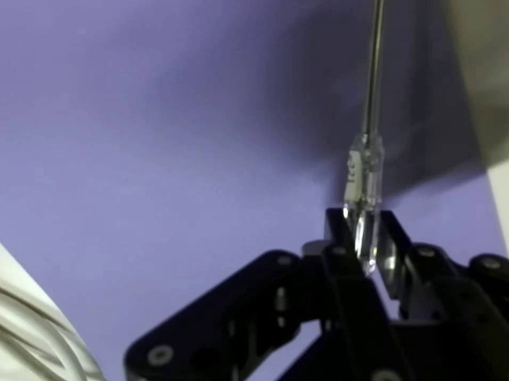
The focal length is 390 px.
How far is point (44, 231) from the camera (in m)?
0.22
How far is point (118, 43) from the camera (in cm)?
16.7
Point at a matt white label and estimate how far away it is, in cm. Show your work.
Location: (354, 180)
Edges: (352, 201), (357, 151)
Span in pixels = √((357 − 352)² + (201 − 151)²) = 50 px
Physical span ≈ 2.1 cm
Depth = focal length × physical span ÷ span in pixels = 390 × 2.1 ÷ 50 = 16.4 cm
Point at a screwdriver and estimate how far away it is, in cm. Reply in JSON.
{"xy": [366, 152], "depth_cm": 16.4}
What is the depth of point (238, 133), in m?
0.18
